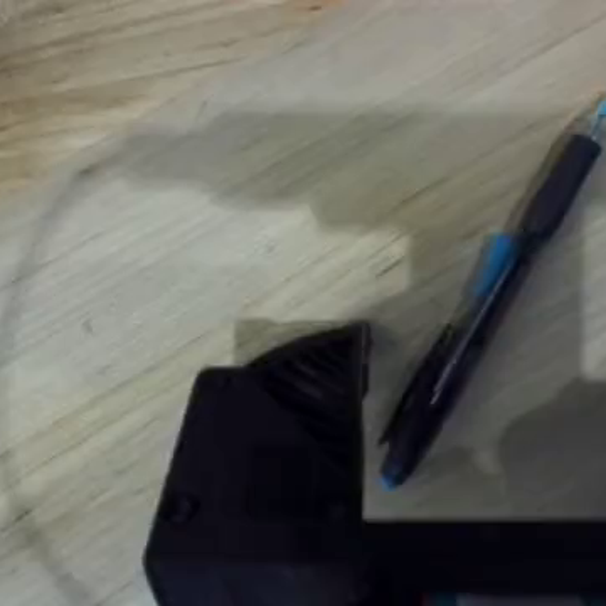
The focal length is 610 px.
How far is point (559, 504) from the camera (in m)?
0.212
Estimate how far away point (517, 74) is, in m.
0.201
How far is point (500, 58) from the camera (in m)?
0.200
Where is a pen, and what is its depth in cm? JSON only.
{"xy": [440, 377], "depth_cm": 20.0}
